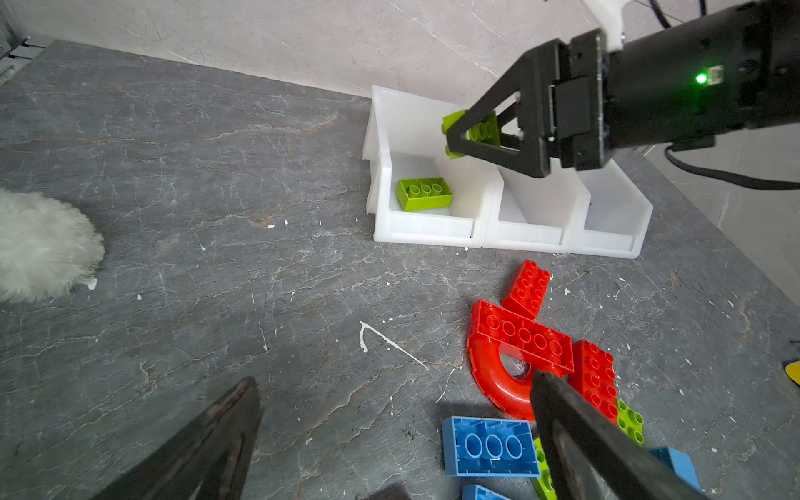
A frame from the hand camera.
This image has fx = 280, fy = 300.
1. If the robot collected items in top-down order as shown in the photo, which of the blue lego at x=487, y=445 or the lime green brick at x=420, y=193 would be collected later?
the blue lego
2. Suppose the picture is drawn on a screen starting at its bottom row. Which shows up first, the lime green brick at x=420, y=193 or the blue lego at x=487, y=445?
the blue lego
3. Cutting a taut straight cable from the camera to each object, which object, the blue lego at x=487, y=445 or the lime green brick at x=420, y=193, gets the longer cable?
the lime green brick
